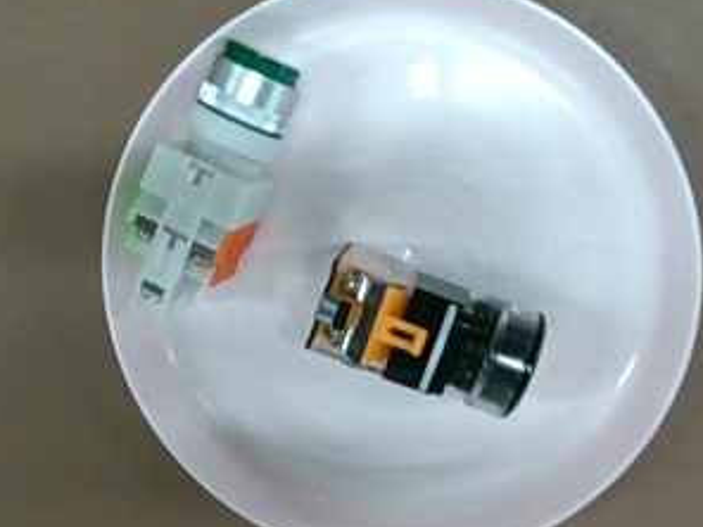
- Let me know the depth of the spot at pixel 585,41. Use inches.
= 10.3
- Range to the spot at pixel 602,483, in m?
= 0.284
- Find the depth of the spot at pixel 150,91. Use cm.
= 29.9
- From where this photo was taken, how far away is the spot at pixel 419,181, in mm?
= 291
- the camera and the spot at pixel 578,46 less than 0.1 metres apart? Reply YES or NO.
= NO.
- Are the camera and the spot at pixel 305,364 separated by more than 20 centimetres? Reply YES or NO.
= YES.
